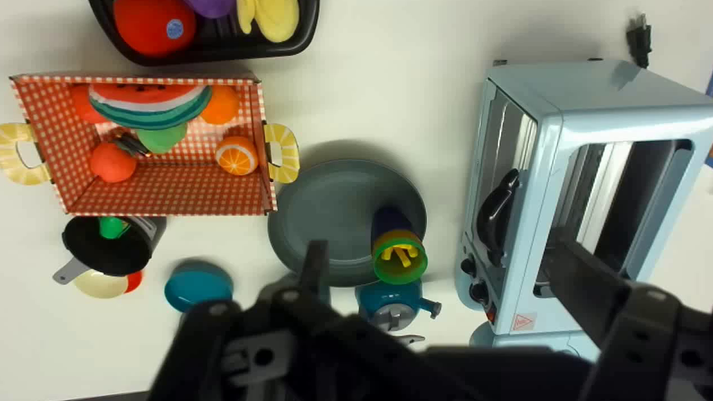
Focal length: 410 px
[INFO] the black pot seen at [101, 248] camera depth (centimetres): 61.3
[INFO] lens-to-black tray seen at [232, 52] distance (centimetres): 50.9
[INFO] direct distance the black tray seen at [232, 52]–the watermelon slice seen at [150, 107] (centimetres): 11.8
